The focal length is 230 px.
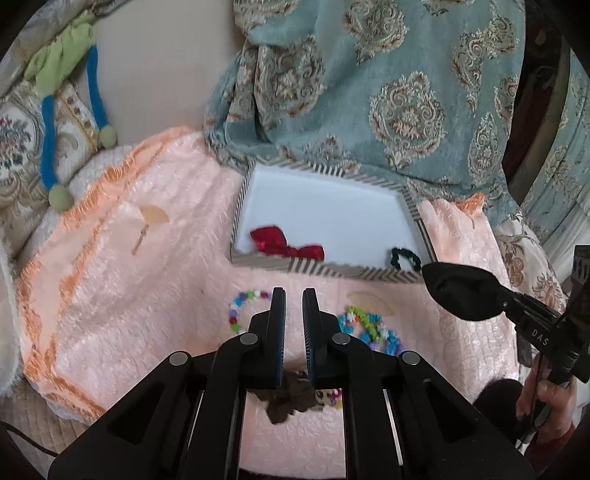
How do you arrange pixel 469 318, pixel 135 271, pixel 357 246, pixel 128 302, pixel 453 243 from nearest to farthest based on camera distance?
pixel 469 318, pixel 128 302, pixel 135 271, pixel 357 246, pixel 453 243

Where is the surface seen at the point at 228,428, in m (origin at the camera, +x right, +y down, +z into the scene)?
(-0.016, 0.045, 0.040)

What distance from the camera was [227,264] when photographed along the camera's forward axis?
300 millimetres

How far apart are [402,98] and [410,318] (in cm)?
47.9

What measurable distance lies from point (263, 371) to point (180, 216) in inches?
13.56

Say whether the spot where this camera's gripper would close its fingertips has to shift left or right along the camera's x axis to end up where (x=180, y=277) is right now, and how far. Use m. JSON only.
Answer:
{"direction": "left", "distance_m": 0.135}

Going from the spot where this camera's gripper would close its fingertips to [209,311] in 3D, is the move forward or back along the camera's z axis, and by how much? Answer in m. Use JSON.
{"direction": "forward", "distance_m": 0.120}

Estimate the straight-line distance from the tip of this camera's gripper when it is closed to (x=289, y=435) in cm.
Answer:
18.0

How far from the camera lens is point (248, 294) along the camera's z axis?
277mm

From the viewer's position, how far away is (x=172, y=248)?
0.302m

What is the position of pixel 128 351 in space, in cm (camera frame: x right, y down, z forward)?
(-18.2, 12.2, 18.3)

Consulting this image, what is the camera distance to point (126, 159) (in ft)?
1.344

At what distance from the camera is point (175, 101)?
46.4cm

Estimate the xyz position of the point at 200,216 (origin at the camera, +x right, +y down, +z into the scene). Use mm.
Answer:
(-143, -39, 333)

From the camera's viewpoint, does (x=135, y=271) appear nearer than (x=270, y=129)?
Yes

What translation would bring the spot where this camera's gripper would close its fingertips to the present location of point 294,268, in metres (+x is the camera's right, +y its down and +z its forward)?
(0.003, 0.001, 0.171)

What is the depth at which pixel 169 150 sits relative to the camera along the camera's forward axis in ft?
1.426

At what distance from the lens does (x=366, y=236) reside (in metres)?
0.381

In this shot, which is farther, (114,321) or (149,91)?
(149,91)

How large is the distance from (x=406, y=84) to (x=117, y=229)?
0.677 m

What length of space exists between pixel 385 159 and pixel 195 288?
0.482 m

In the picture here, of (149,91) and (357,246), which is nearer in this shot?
(357,246)

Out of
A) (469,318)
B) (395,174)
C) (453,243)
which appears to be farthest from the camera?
(395,174)

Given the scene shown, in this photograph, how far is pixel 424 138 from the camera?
45.5 cm

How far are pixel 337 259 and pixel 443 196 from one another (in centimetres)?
37.6

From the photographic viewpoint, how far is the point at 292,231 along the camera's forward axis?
356 mm

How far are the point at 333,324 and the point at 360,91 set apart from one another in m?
0.516
